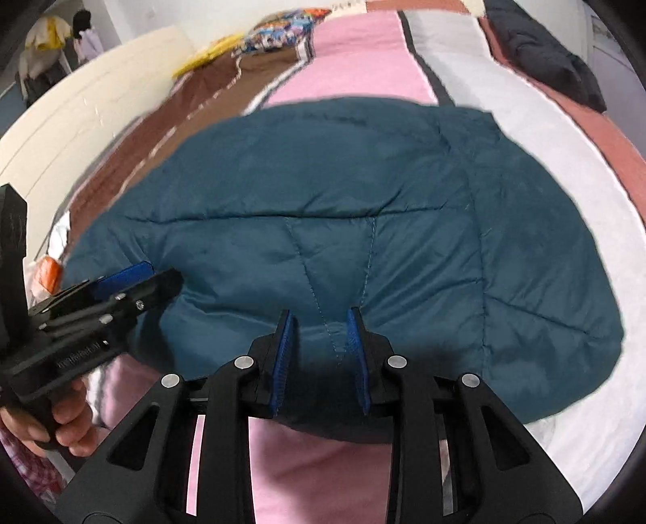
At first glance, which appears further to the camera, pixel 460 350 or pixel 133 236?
pixel 133 236

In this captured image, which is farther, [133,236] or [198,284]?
[133,236]

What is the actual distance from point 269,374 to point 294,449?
2.97 inches

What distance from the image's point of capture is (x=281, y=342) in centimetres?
9.0

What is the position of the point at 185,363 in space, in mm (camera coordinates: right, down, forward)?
(-82, 64, 125)

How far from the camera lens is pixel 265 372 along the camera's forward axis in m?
0.073

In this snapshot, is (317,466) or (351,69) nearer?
(317,466)

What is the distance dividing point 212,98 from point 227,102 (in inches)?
8.25

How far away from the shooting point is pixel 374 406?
63 millimetres

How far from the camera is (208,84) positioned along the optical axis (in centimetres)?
80.9

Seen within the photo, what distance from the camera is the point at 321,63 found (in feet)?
1.943

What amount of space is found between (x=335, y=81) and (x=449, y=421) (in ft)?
1.846

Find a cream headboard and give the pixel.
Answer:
[81, 117]

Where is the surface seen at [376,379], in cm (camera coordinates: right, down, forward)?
(1.8, 3.8, 7.1)

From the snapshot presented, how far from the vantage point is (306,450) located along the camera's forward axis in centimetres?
10.5

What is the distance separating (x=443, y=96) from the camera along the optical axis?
0.301 metres

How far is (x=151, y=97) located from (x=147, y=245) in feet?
4.413

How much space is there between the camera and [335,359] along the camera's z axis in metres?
0.114
